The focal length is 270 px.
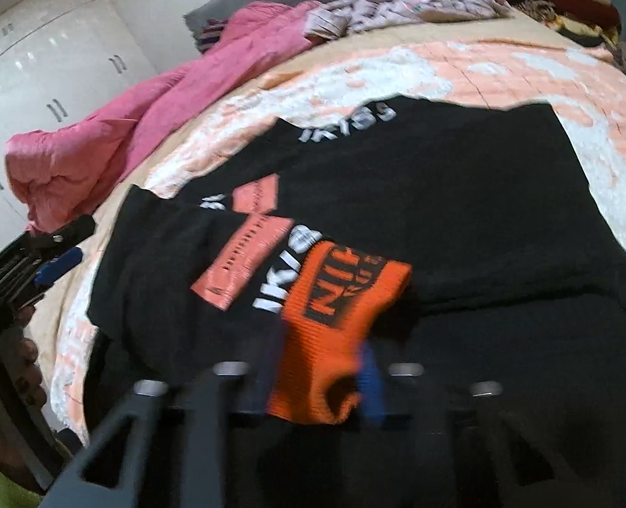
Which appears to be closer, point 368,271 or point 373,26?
point 368,271

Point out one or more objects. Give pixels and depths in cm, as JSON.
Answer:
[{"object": "orange ribbed cuff", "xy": [343, 309], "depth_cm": 10.9}]

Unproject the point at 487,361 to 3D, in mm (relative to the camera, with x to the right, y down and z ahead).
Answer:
(73, 46, 91)

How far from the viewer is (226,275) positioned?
16.3 cm

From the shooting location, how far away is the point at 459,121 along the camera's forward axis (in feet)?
0.585

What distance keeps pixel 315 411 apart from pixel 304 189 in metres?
0.151

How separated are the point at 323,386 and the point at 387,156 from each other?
0.161 metres

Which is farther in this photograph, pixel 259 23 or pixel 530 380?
pixel 259 23

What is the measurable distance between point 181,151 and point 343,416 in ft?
1.758

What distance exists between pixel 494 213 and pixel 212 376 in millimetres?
154

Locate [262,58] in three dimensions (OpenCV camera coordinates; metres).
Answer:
(-0.162, -0.611, 0.681)

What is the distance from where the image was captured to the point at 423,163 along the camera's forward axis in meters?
0.169

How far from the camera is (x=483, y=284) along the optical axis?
0.359 feet

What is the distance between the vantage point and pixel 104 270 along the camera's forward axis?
0.198 m

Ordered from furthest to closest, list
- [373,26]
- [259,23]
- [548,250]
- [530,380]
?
[259,23] > [373,26] > [548,250] > [530,380]

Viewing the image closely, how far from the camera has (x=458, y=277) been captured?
0.116 meters

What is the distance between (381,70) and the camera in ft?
1.075

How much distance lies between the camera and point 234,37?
119.5 centimetres
